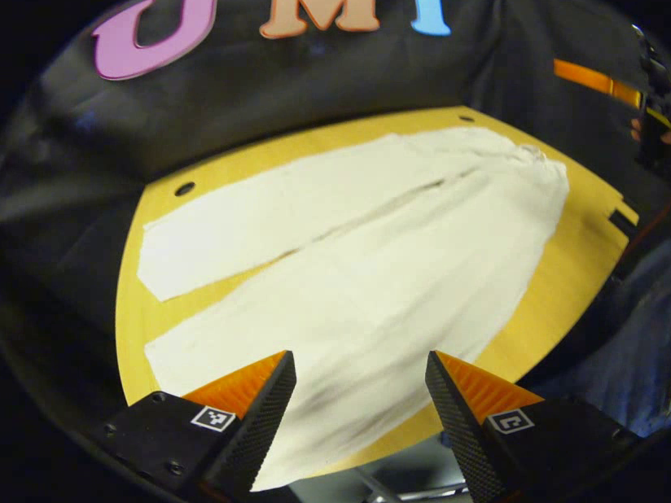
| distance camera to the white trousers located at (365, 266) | 0.295 m |
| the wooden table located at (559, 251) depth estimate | 0.264 m |
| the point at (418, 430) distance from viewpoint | 0.172 m |
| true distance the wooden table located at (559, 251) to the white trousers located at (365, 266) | 0.277 m |
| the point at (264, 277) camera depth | 0.305 m |
